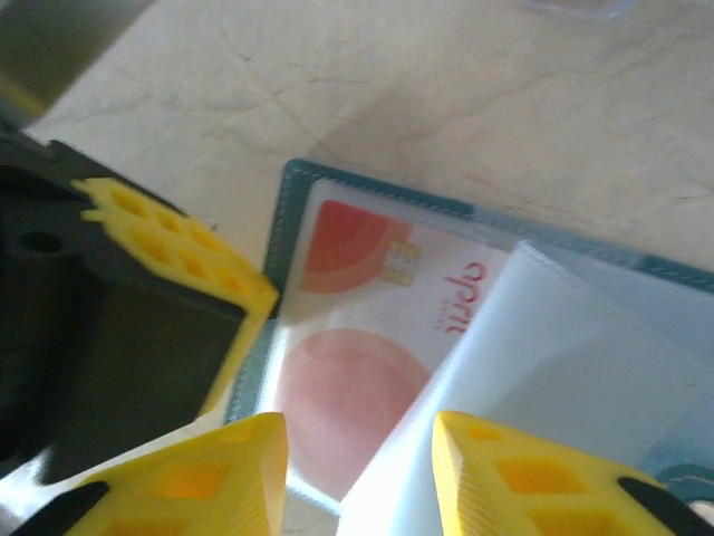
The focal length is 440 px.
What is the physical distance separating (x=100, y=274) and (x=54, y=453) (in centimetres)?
4.4

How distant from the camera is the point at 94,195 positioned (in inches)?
3.61

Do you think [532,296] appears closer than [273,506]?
No

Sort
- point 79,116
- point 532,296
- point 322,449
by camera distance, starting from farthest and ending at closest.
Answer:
point 79,116
point 322,449
point 532,296

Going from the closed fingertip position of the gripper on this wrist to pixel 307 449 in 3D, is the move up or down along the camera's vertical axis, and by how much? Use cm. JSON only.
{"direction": "down", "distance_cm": 1.9}

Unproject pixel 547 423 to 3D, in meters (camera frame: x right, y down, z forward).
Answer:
(0.046, 0.036, 0.103)

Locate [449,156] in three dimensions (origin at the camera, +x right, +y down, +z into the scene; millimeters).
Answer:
(27, -31, 122)

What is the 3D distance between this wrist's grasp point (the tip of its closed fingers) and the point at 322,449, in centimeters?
4.3

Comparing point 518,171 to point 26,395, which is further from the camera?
point 518,171

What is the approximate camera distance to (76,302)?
7.6cm

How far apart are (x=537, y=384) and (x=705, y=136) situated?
0.07m

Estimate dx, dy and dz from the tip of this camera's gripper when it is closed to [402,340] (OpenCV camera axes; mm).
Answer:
(12, -16, 25)

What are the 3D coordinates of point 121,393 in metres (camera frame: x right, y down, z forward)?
(-0.047, 0.025, 0.089)

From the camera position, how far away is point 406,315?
11.7cm

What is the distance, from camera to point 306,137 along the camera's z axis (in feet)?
0.44

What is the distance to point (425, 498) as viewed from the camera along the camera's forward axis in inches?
4.49

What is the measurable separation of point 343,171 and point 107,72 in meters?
0.10

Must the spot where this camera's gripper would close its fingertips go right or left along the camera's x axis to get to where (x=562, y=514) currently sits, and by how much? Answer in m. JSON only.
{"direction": "right", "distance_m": 0.026}

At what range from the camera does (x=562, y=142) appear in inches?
4.42

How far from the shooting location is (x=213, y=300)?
9.6cm

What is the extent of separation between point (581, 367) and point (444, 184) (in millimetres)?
58

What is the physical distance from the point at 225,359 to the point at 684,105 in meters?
0.12

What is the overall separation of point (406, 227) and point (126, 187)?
0.235 ft

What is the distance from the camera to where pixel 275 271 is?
0.14m

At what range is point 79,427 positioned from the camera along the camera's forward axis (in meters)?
0.09

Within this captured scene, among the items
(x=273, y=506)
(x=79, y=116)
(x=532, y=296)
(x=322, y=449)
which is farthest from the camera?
(x=79, y=116)

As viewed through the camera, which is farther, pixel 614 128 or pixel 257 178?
pixel 257 178
